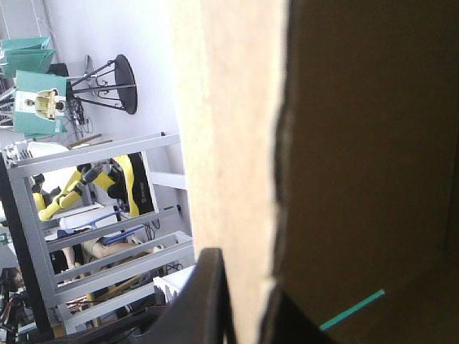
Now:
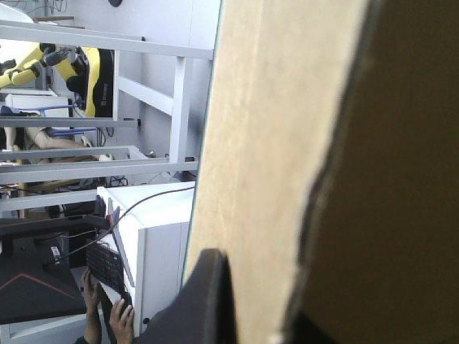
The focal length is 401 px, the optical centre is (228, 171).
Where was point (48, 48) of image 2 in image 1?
[85, 167]
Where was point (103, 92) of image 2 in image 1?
[141, 190]
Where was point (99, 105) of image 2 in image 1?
[141, 203]
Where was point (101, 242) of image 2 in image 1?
hidden
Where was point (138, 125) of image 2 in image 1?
[179, 211]
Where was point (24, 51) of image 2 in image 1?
[65, 177]
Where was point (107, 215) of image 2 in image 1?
[167, 302]
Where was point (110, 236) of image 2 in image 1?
hidden
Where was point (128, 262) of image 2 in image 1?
hidden
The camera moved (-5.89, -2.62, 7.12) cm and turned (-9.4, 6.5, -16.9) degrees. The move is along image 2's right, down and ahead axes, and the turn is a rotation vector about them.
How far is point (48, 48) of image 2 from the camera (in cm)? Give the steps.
In image 1: (85, 167)
Lens distortion: small
Corrected for the turn = (85, 167) rotated by (9.4, -6.5, 16.9) degrees = (46, 48)
Disparity in x = 46 − 48 = -2 px, too small to triangulate
Estimated depth ≈ 279.7 cm
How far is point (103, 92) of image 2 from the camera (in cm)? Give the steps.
In image 1: (141, 190)
Lens distortion: small
Corrected for the turn = (141, 190) rotated by (9.4, -6.5, 16.9) degrees = (99, 90)
Disparity in x = 99 − 103 = -4 px, too small to triangulate
Estimated depth ≈ 287.3 cm
